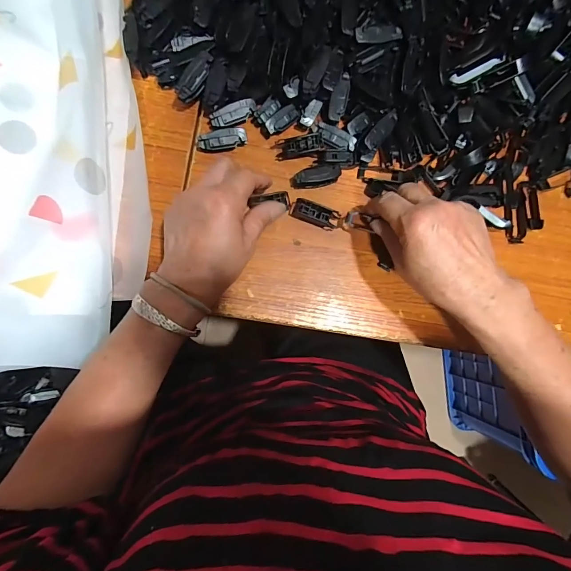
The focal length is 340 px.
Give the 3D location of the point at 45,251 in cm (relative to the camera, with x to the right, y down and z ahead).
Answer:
(-21.6, -3.1, 30.6)

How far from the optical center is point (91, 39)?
0.320m

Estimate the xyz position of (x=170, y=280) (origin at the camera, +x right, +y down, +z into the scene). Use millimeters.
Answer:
(-92, -4, 271)

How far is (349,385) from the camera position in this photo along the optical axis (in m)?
0.410

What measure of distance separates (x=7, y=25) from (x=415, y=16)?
0.390 meters

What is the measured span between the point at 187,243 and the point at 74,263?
120mm

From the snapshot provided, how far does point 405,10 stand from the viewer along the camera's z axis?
13.19 inches

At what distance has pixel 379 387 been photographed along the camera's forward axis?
1.407 ft

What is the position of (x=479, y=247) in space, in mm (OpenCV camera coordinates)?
(155, -31, 272)

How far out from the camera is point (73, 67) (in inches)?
11.93

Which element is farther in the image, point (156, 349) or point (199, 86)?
point (199, 86)

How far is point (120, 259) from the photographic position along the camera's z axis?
1.097 ft

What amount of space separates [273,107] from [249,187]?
4.70 inches

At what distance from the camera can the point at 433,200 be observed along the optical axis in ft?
0.926

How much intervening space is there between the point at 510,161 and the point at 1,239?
0.518m

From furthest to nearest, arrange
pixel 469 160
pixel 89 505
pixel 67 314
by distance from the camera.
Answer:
pixel 469 160 > pixel 67 314 > pixel 89 505

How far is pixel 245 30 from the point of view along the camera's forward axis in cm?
31.4

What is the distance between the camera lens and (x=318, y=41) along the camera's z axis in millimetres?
316

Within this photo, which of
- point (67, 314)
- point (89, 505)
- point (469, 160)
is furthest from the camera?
point (469, 160)

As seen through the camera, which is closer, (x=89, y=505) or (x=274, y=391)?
(x=89, y=505)

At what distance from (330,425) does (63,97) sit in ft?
1.245

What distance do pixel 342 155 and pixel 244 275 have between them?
161 millimetres
